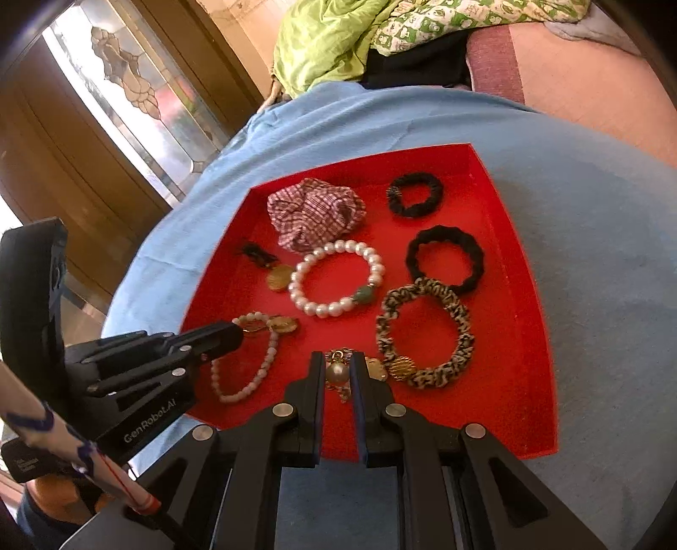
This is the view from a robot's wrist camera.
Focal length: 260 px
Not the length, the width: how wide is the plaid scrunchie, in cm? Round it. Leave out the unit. 7
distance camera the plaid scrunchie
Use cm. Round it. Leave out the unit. 20
